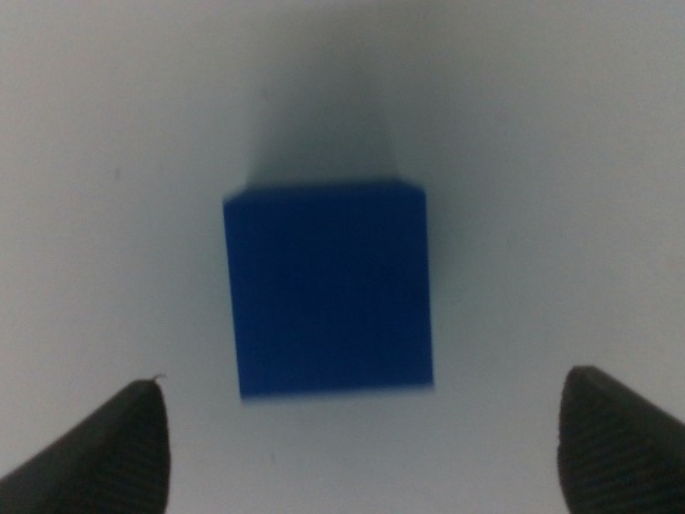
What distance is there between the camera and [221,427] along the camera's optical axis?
0.727 ft

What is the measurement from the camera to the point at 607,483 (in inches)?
3.94

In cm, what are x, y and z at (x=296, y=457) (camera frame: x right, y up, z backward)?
(-1.6, -7.0, -22.5)

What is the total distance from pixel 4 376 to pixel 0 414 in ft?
0.045

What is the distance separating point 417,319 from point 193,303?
0.081m

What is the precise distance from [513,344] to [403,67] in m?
0.099

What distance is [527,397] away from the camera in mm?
224

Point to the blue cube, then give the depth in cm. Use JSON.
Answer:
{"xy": [330, 290], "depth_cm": 16.3}

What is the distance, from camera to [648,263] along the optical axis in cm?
21.7

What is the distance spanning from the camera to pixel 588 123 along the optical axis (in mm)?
208

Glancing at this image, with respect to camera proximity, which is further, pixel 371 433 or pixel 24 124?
pixel 371 433

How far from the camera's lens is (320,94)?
204 millimetres

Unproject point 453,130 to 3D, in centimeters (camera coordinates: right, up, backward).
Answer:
(3.5, 4.0, -20.7)

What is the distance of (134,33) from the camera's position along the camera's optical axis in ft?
0.651

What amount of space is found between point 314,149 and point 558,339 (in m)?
0.104

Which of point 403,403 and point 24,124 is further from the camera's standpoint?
point 403,403

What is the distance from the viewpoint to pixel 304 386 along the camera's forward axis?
0.564 ft
